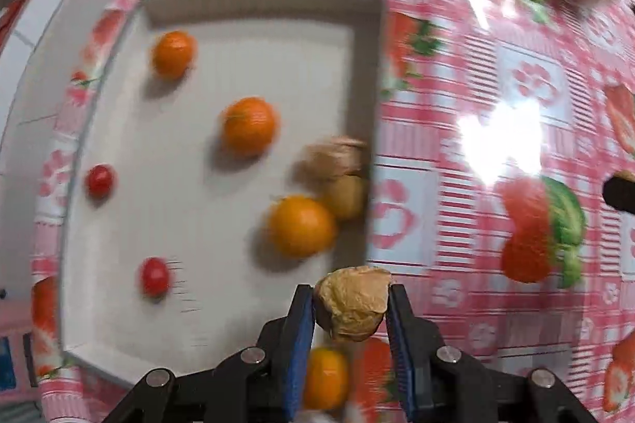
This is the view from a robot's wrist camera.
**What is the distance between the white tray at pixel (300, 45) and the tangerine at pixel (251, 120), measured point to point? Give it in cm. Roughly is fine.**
approx 9 cm

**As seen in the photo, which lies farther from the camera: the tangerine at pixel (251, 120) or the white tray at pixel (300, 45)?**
Farther: the white tray

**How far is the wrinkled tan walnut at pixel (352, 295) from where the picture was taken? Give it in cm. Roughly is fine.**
The wrinkled tan walnut at pixel (352, 295) sits about 11 cm away.

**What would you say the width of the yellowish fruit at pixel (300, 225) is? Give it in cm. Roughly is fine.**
About 4 cm across.

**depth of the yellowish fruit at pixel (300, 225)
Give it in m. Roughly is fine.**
About 0.16 m from the camera.

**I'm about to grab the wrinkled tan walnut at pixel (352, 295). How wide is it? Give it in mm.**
24 mm

